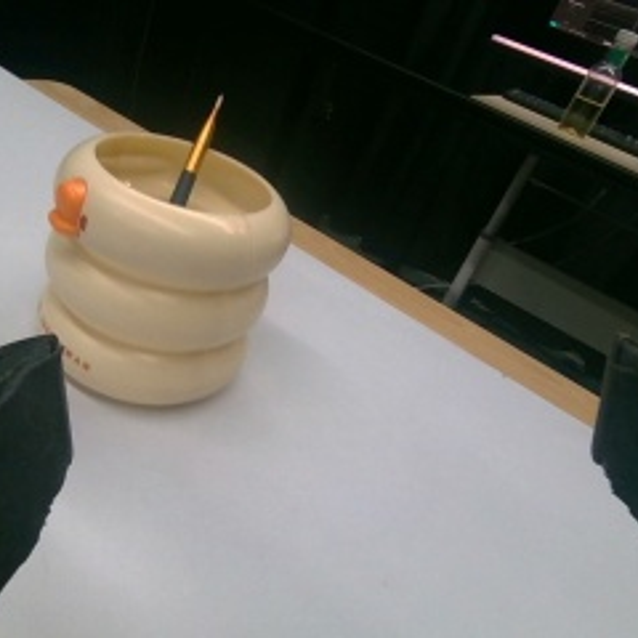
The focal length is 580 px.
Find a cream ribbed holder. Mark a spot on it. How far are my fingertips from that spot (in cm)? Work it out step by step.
Where the fingertips would meet: pixel (323, 352), depth ≈ 11.2 cm
Cream ribbed holder: pixel (160, 269), depth ≈ 22.2 cm
Ahead = object depth − fingertip depth = 22.2 − 11.2 = 11.0 cm
Right of the fingertips ≈ -5.4 cm
Down from the fingertips ≈ -2.5 cm
Straight-line distance = √(ahead² + right² + down²) = √(11.0² + (-5.4)² + (-2.5)²) = 12.5 cm
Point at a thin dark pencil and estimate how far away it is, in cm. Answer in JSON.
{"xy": [198, 152], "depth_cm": 28.2}
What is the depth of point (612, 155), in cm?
113.3
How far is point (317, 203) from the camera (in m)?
2.108
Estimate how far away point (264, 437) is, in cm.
28.0
